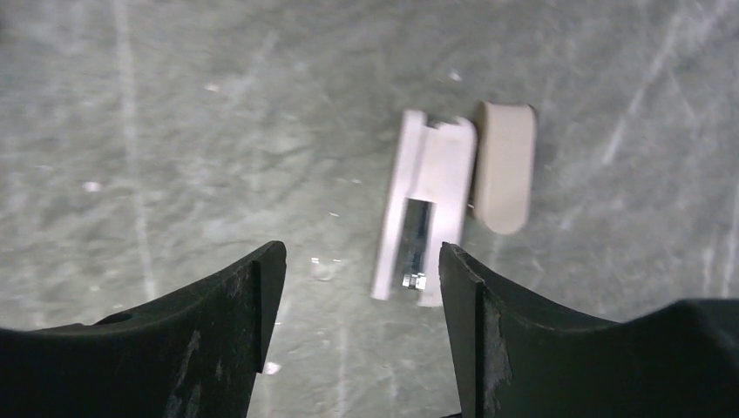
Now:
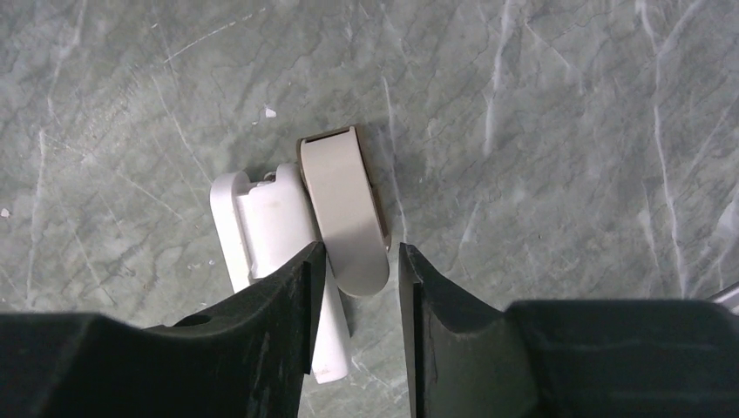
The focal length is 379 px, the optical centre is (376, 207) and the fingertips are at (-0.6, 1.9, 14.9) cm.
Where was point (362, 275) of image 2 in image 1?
[506, 217]
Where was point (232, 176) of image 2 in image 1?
[420, 112]
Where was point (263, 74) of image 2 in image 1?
[463, 45]
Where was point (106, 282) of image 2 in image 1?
[263, 171]
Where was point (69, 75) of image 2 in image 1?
out of view
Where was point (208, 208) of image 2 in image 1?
[374, 135]
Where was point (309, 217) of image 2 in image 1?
[472, 160]
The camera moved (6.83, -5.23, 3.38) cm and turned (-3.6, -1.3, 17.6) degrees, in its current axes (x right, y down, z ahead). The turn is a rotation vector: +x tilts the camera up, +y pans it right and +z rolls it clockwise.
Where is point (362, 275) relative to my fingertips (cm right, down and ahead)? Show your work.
In image 1: (506, 217)
Lens distortion: small
Corrected for the turn = (506, 217) rotated by (3.6, 1.3, -17.6) degrees = (509, 152)
Parallax in x = 509 − 362 = 147 px
Pixels from centre = 509 − 376 = 133 px
Depth = (focal length × move right − pixels from centre × move ahead) ÷ parallax = (379 × 6.83 − 133 × 3.38) ÷ 147 = (2588.57 − 449.54) ÷ 147 = 2139.03 ÷ 147 = 14.6 cm
Right of the camera = (x − centre x) × depth ÷ focal length = (362 − 376) × 14.6 ÷ 379 = -0.5 cm
Down from the camera = (y − centre y) × depth ÷ focal length = (275 − 207) × 14.6 ÷ 379 = 2.6 cm
From the fingertips = (right, down, depth) − fingertips = (-0.5, 2.6, 14.6) − (-0.6, 1.9, 14.9) = (0.1, 0.7, -0.3) cm
Is that point where the fingertips would close? yes
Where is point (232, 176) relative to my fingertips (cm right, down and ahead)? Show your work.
In image 1: (420, 112)
Lens distortion: small
Corrected for the turn = (420, 112) rotated by (3.6, 1.3, -17.6) degrees = (394, 76)
Parallax in x = 394 − 232 = 162 px
Pixels from centre = 394 − 376 = 18 px
Depth = (focal length × move right − pixels from centre × move ahead) ÷ parallax = (379 × 6.83 − 18 × 3.38) ÷ 162 = (2588.57 − 60.84) ÷ 162 = 2527.73 ÷ 162 = 15.6 cm
Right of the camera = (x − centre x) × depth ÷ focal length = (232 − 376) × 15.6 ÷ 379 = -5.9 cm
Down from the camera = (y − centre y) × depth ÷ focal length = (176 − 207) × 15.6 ÷ 379 = -1.3 cm
From the fingertips = (right, down, depth) − fingertips = (-5.9, -1.3, 15.6) − (-0.6, 1.9, 14.9) = (-5.3, -3.2, 0.7) cm
Is that point where the fingertips would close? no
